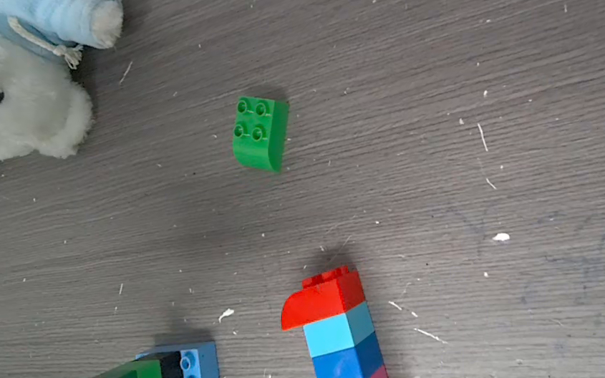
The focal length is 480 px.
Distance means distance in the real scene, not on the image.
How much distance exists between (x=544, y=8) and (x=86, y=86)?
40.0 centimetres

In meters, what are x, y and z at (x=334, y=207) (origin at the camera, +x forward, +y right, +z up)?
(0.335, 0.023, -0.011)

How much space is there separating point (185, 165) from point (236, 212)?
0.206ft

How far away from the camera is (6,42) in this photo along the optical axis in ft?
1.317

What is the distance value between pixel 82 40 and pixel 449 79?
0.296 meters

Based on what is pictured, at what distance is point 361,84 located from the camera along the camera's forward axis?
321mm

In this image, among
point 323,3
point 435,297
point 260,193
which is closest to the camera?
point 435,297

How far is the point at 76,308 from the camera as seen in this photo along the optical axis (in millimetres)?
483

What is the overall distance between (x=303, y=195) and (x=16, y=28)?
261 millimetres

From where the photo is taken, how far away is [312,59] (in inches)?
13.47

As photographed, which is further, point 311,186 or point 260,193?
point 260,193

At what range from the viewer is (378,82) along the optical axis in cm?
31.5

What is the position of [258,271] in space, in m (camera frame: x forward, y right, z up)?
(0.372, -0.030, -0.056)

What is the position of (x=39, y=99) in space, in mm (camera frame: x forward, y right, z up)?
(424, -211, 70)

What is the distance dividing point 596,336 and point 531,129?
0.111 metres

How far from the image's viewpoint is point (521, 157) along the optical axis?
26.6 centimetres

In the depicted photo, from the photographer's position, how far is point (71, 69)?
18.99 inches

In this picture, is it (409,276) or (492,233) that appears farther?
(409,276)

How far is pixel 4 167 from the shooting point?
1.789ft

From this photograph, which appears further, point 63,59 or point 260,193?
point 63,59

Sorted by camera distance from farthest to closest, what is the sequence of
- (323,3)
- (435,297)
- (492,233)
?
(323,3)
(435,297)
(492,233)

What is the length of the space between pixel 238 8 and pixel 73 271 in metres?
0.277

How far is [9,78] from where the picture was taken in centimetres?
40.4
